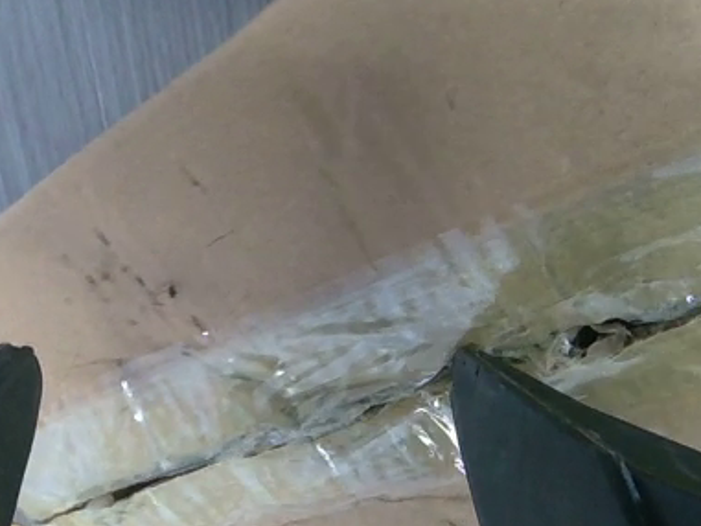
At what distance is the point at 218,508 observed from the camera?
186 mm

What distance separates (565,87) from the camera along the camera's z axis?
0.117 m

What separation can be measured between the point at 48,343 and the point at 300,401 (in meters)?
0.071

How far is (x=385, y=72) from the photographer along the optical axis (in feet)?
0.400

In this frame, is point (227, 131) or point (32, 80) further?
point (32, 80)

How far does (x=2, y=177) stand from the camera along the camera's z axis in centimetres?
29.5

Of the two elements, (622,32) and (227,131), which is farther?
(227,131)

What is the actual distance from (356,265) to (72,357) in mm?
86

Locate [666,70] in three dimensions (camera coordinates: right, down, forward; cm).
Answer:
(4.6, -2.8, 11.2)

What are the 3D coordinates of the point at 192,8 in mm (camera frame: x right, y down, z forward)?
(-52, -84, 234)

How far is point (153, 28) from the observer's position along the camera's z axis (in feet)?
0.792

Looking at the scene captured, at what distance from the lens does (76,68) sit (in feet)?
0.848

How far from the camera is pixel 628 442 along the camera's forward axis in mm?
98

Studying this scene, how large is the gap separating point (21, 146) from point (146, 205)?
0.168 meters

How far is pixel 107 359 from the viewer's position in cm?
17.9

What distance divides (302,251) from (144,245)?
0.120 ft

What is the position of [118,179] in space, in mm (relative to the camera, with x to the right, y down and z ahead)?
(-48, -17, 146)

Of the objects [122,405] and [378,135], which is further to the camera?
[122,405]

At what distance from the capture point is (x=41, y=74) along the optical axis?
0.867 ft

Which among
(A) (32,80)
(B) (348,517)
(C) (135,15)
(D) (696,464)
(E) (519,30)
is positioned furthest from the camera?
(A) (32,80)

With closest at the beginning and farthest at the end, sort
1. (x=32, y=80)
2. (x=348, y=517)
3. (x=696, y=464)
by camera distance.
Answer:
(x=696, y=464) < (x=348, y=517) < (x=32, y=80)

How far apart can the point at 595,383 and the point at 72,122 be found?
21.7 centimetres

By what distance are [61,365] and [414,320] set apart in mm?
98
